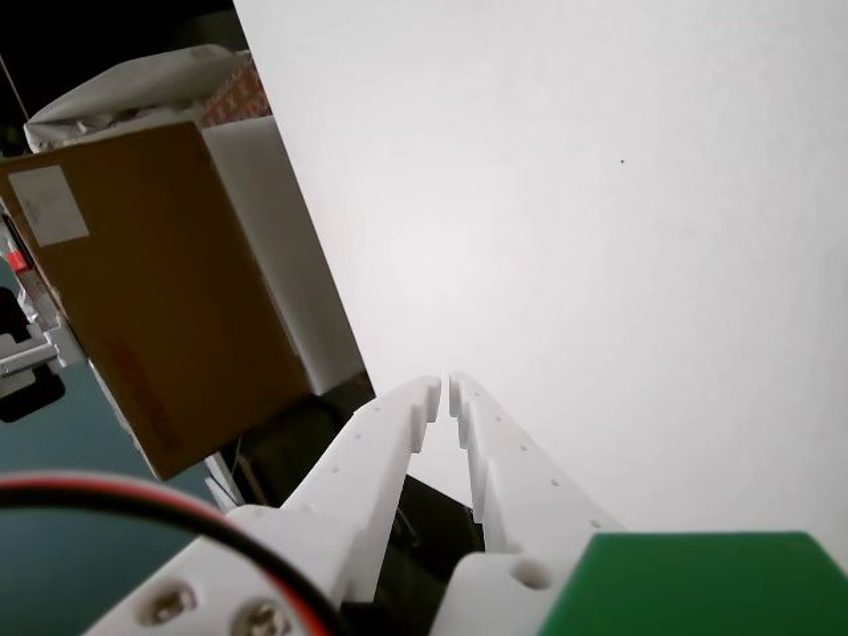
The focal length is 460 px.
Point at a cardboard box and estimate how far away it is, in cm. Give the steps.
Pixel: (125, 219)
Opposite edges: (88, 144), (244, 430)
Size in the image = √((244 - 88)² + (430 - 144)²) = 326 px
Actual size ≈ 44.3 cm
Distance = focal length · actual size / size in the image = 460 · 44.3 / 326 = 62.5 cm
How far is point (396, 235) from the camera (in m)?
0.34
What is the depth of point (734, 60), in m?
0.16
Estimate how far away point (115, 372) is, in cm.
61.5
